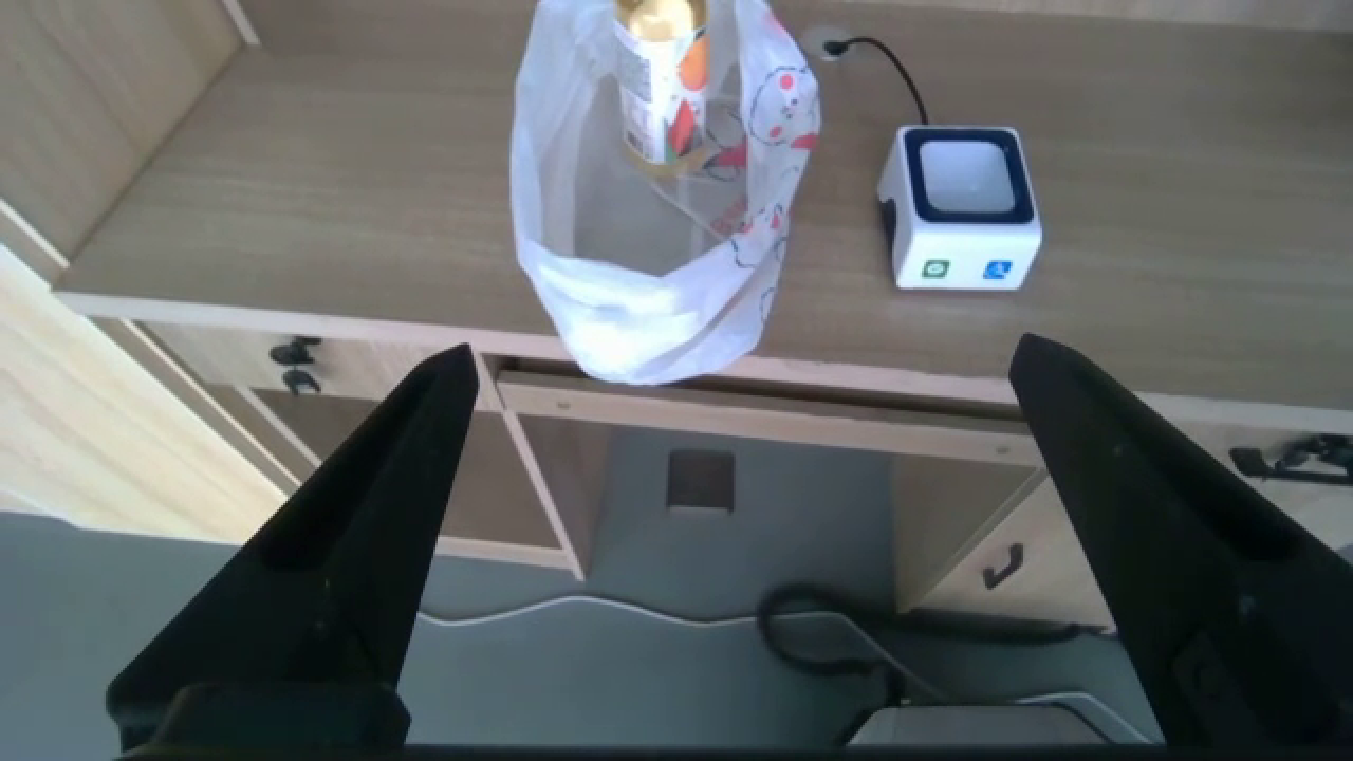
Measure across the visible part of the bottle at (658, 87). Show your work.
Physical size ~ 6.4 cm
Edge pixels: (620, 87), (705, 87)
Apparent size = 705 - 620 = 85 px
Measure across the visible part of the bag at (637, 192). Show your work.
Physical size ~ 18.6 cm
Edge pixels: (512, 192), (795, 192)
Apparent size = 795 - 512 = 283 px
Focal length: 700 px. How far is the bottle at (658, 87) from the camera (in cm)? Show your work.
Distance = focal length * physical size / apparent size = 700 * 6.4 / 85 = 52.7 cm
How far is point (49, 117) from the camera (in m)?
0.51
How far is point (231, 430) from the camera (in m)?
0.74
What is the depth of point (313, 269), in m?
0.53
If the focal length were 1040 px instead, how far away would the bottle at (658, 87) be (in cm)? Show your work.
Distance = focal length * physical size / apparent size = 1040 * 6.4 / 85 = 78.3 cm
